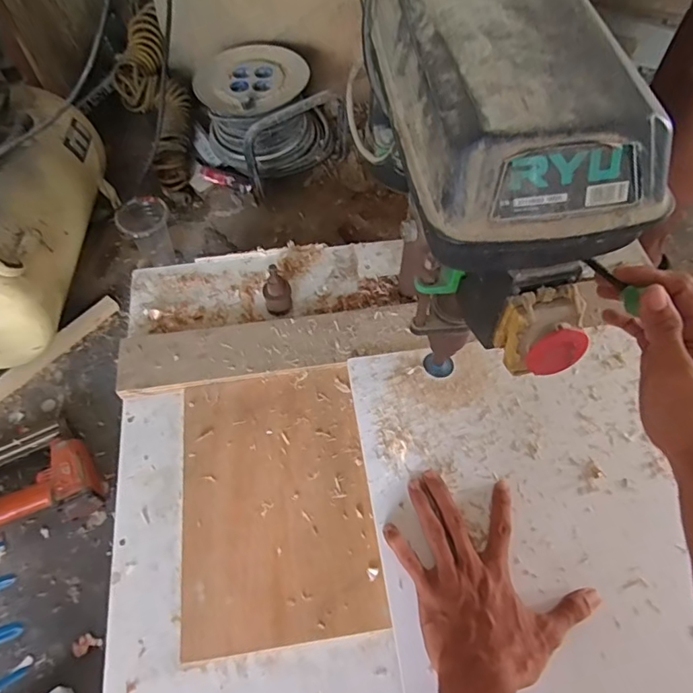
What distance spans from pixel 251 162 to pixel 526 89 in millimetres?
718

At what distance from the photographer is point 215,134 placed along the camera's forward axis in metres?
1.043

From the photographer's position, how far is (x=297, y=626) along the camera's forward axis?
47.3cm

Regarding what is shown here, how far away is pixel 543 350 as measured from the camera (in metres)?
0.335

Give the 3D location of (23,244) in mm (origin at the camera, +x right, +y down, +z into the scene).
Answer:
(-445, -140, 708)

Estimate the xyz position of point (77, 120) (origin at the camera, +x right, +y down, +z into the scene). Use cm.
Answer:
(-47.8, -40.1, 91.4)

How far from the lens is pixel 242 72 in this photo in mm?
991

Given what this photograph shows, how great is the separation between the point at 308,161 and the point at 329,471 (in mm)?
727

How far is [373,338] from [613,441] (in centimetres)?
28.4

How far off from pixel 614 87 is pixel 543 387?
0.361 m

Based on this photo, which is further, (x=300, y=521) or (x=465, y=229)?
(x=300, y=521)

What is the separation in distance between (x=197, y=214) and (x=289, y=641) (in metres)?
0.827

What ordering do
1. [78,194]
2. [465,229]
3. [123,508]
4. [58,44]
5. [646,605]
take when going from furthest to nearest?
1. [58,44]
2. [78,194]
3. [123,508]
4. [646,605]
5. [465,229]

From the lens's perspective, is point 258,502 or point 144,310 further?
point 144,310

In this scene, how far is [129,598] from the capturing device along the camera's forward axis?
49.4cm

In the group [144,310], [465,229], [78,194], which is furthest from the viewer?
[78,194]

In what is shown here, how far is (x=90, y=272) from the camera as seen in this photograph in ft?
3.107

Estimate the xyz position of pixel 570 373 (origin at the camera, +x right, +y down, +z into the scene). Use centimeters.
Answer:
(25.5, 3.0, 58.6)

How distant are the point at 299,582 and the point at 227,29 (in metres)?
1.095

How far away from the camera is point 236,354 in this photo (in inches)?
24.01

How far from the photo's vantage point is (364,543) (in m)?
0.510

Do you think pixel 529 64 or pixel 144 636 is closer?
pixel 529 64

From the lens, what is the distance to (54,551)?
72.0 centimetres
